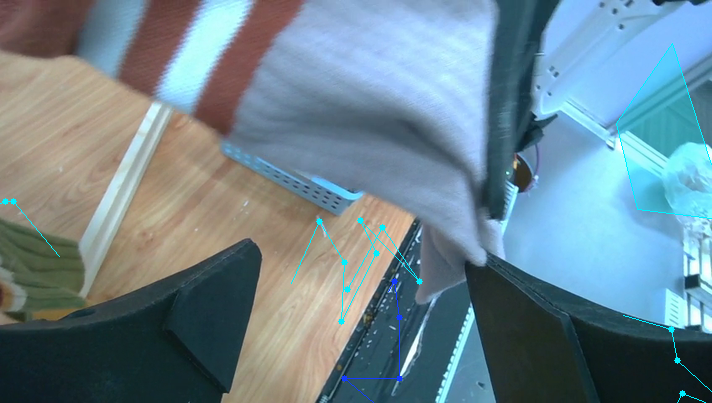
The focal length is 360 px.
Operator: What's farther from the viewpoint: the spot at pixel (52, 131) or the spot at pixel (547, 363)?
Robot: The spot at pixel (52, 131)
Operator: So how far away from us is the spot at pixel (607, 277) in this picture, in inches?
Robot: ~25.0 inches
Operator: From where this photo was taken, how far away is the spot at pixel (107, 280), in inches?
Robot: ~15.7 inches
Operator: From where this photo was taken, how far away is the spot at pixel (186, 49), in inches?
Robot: ~3.2 inches
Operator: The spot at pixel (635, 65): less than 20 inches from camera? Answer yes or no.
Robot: No
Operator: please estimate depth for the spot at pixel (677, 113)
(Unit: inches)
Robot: ~92.1 inches
